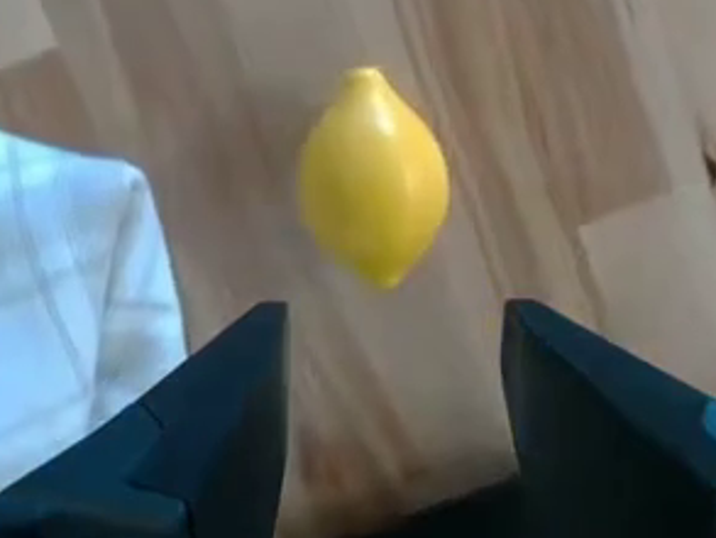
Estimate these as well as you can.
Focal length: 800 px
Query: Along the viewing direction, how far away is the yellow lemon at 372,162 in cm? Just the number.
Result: 21.3
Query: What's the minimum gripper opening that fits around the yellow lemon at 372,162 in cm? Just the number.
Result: 4.5
